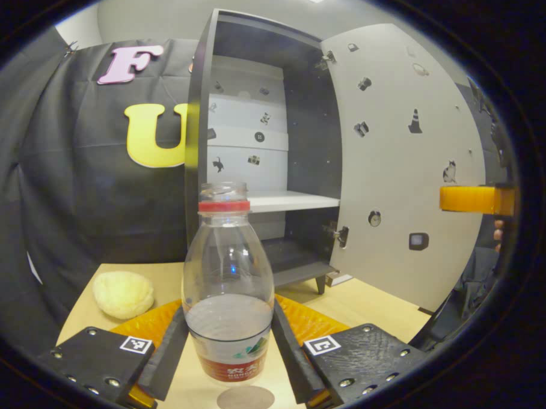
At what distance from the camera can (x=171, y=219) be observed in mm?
665

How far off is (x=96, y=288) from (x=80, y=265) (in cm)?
39.5

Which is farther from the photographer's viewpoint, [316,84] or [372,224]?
[316,84]

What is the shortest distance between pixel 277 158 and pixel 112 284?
706 mm

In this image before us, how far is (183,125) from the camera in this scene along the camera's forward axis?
648mm

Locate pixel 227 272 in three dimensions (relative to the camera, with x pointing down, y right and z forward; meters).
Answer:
(0.043, -0.024, 0.098)

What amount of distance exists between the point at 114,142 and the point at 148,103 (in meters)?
0.24

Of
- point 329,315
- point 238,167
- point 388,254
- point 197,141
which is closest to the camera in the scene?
point 197,141

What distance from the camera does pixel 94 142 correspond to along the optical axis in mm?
454

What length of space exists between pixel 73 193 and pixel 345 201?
938mm

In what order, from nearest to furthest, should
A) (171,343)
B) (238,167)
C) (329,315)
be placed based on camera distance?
1. (171,343)
2. (329,315)
3. (238,167)

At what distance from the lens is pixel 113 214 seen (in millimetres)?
537

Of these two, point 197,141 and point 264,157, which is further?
point 264,157

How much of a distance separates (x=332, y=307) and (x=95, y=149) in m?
1.04

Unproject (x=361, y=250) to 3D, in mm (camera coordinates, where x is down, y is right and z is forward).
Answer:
(128, 229, 437)

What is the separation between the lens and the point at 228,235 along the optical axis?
10.6 cm

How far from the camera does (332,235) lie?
0.54 metres

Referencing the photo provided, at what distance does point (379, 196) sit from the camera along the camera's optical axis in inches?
15.62

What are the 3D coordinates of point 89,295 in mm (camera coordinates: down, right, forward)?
(347, -551, 328)

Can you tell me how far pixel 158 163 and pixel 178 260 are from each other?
1.529 feet

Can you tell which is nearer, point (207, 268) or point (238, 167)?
point (207, 268)

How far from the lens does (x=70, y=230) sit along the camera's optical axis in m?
0.43

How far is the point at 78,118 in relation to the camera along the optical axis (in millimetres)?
390
